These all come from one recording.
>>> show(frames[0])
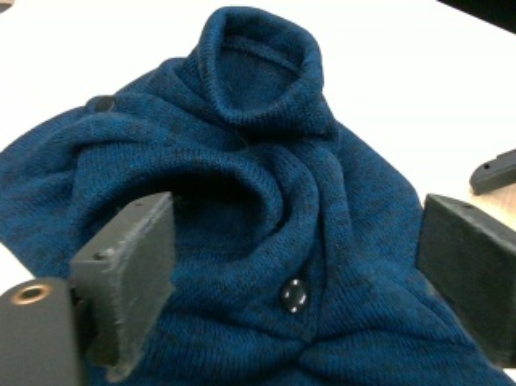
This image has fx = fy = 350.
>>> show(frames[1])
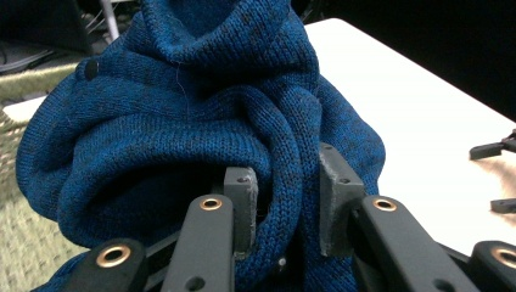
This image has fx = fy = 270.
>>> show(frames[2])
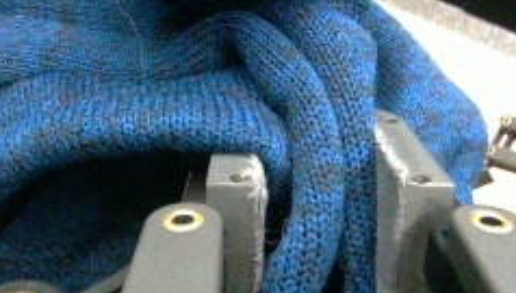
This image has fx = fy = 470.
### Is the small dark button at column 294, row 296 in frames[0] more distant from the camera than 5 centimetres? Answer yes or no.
yes

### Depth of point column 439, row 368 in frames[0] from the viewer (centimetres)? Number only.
12.1

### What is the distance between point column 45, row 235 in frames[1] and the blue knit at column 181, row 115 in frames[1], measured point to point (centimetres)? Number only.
26.4

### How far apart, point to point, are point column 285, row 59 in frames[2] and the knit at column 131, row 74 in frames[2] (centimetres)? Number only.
3.1

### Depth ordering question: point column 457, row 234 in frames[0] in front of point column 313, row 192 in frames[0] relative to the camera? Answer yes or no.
yes

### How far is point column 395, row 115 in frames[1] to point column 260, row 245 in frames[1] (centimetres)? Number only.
47.1

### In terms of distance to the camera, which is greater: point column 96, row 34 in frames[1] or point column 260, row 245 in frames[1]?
point column 96, row 34 in frames[1]

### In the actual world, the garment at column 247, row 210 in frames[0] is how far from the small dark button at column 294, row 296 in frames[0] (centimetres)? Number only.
4.1

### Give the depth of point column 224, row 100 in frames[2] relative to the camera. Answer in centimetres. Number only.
8.9

